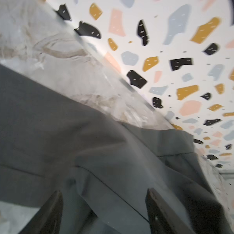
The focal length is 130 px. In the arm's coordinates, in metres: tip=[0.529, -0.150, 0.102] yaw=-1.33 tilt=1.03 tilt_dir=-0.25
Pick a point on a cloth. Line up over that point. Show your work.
Cloth: at (0, 121)
Where the gripper would land: (57, 192)
Error right in the image ~ -0.071 m
Error up in the image ~ 0.067 m
Image right, in the arm's axes = (cos(yaw), sin(yaw)) = (cos(-1.33), sin(-1.33)) = (0.238, -0.971)
Image up, in the arm's axes = (-sin(yaw), cos(yaw)) = (0.971, 0.238)
Move = error right * image right + error up * image up = -0.071 * (0.238, -0.971) + 0.067 * (0.971, 0.238) = (0.048, 0.085) m
Target = tip + move = (0.529, -0.150) + (0.048, 0.085) = (0.577, -0.065) m
Length of the move = sqrt(0.048**2 + 0.085**2) = 0.098 m
Lined up before the move (within 0.02 m)? 0.098 >= 0.02, so no
